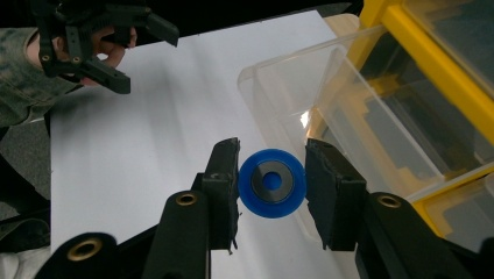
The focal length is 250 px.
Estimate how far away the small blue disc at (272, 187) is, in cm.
8.8
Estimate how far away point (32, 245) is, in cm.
42.5
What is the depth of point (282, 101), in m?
0.226
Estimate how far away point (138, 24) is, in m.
0.294
